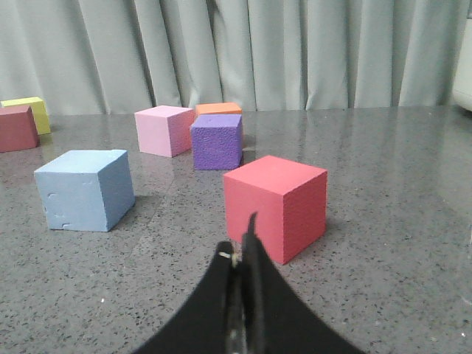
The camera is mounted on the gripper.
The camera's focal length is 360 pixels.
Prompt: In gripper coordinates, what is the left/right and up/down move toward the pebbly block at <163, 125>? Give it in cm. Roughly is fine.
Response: Move the gripper 10 centimetres to the left and 5 centimetres down.

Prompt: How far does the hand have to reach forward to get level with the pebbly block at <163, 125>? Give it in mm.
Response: Still 394 millimetres.

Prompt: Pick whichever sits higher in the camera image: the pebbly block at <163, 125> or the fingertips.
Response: In the camera image, the pebbly block at <163, 125> appears higher than the fingertips.

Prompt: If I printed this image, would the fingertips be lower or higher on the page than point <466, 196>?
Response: The fingertips are lower in the image.

